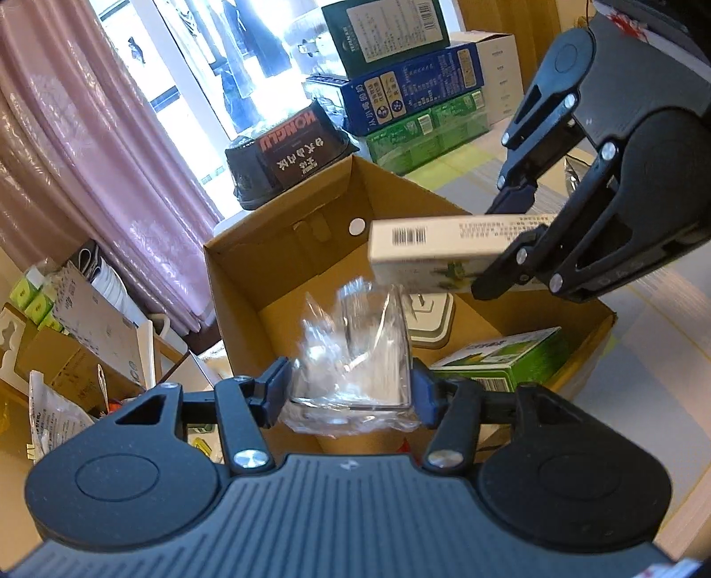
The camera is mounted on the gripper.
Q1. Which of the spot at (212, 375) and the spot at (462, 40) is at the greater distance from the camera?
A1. the spot at (212, 375)

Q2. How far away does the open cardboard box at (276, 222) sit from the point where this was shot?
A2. 14.3in

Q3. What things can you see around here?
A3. I can see two black grippers, an open cardboard box, a clear plastic-wrapped item, a white box, a green box, a stack of boxes, a pinkish curtain and a window.

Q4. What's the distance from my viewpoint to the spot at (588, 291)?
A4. 4.1in

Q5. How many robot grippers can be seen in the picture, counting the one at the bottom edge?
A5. There are two grippers in view.

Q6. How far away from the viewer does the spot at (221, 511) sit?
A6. 1.7in

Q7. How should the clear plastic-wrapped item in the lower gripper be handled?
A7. Hold it gently but firmly, since the shiny plastic wrapping could slip or tear if squeezed too hard.

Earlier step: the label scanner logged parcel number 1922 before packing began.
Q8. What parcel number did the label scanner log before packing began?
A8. The scanner logged parcel number 1922.

